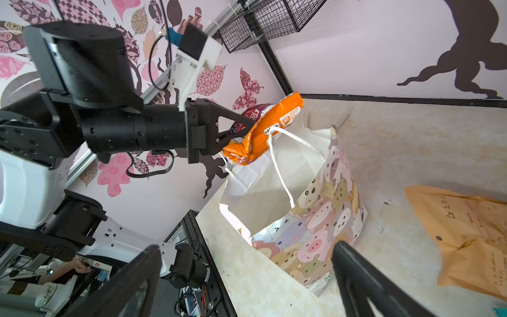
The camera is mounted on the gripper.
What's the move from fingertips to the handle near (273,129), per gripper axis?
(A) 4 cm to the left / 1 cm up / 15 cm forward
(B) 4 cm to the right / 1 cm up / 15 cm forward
B
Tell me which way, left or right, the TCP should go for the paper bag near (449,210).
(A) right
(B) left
A
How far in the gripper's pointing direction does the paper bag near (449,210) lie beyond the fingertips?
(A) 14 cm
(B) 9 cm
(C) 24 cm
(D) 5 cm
A
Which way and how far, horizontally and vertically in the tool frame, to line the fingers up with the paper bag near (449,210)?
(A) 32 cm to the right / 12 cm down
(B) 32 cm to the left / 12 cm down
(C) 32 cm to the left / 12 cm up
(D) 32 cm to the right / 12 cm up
A
